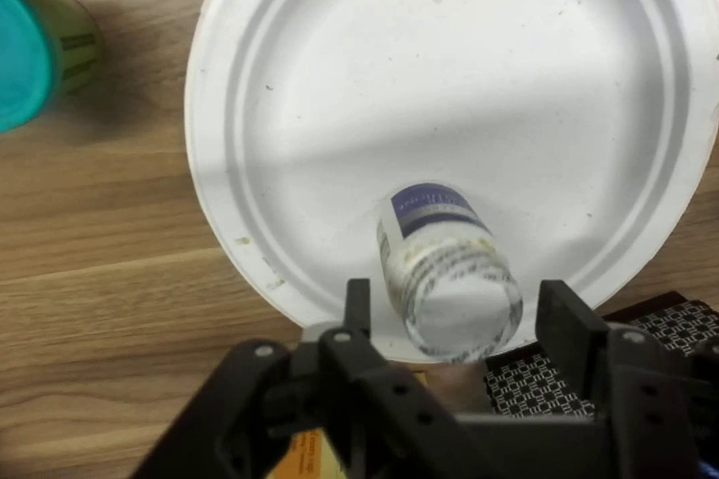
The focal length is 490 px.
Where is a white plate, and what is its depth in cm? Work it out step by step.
Location: (458, 116)
Edges: (192, 178), (700, 178)
Size in pixels = 700 − 192 = 508 px
Actual size ≈ 21.7 cm
Distance from the camera = focal length × actual size ÷ size in pixels = 490 × 21.7 ÷ 508 = 20.9 cm
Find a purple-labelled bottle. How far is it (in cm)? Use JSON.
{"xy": [434, 247], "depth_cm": 16.5}
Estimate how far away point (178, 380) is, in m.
0.277
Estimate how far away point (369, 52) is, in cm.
20.6
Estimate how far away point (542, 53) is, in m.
0.207
